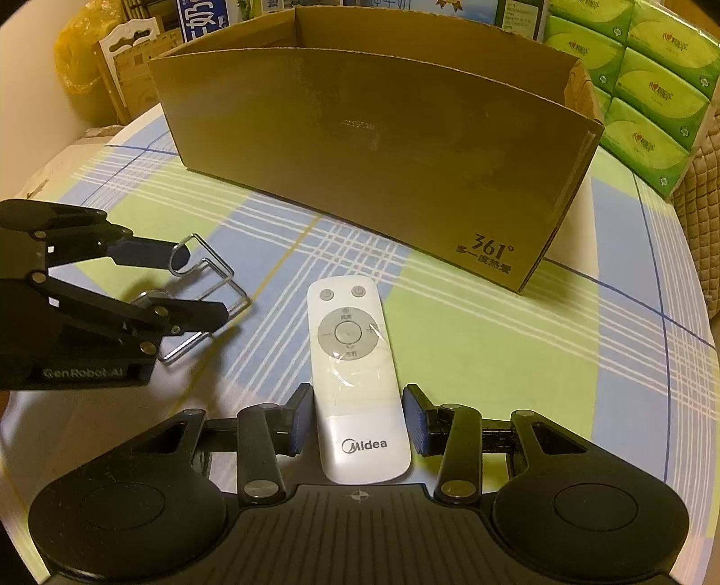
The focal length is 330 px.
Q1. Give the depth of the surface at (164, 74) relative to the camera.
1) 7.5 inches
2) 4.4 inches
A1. 1) 7.5 inches

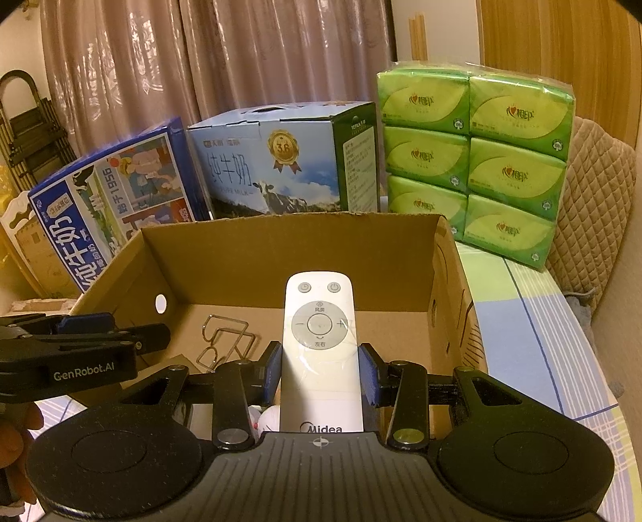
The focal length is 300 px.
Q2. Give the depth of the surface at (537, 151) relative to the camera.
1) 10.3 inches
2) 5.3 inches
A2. 1) 10.3 inches

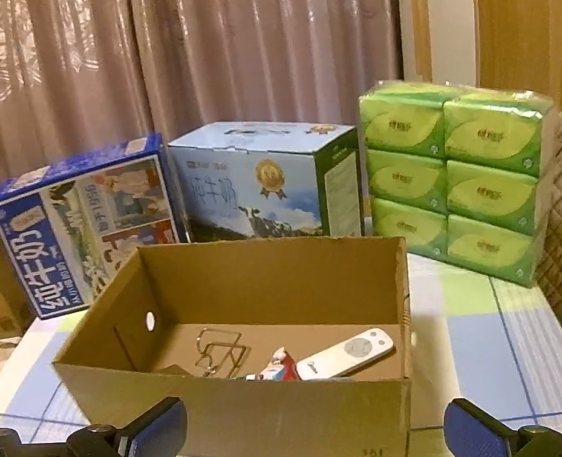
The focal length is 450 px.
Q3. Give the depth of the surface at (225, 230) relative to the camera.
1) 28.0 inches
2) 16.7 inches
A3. 1) 28.0 inches

